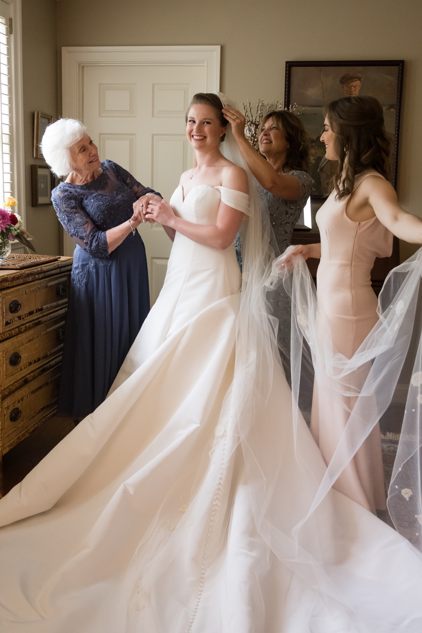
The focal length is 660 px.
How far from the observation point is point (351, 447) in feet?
7.16

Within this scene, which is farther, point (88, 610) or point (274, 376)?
point (274, 376)

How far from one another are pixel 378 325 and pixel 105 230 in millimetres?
1465

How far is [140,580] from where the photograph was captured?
81.0 inches

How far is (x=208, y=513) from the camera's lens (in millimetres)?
2182

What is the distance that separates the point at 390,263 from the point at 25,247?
2.49 m

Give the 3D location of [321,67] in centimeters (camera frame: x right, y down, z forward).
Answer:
(80, -178, 483)

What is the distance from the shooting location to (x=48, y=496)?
2.48 m

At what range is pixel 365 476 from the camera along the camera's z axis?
235cm

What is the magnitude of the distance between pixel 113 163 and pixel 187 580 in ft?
6.76

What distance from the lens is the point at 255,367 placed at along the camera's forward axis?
8.10 feet

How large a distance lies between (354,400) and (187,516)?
2.40 feet

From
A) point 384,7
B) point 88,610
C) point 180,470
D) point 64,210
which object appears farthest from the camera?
point 384,7

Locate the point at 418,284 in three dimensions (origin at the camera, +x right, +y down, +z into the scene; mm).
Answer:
(670, -104, 2135)

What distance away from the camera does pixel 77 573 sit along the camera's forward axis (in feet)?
6.91

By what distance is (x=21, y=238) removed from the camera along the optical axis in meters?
3.52

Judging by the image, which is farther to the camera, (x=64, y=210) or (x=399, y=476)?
(x=64, y=210)

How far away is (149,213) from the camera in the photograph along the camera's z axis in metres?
2.81

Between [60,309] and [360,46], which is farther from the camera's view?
[360,46]

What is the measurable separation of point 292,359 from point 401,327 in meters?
0.43

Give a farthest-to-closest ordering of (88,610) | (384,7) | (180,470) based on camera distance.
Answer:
(384,7) > (180,470) > (88,610)

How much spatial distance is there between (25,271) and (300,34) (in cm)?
303

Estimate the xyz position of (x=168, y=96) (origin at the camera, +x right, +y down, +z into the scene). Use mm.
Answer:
(-317, -1650, 5053)
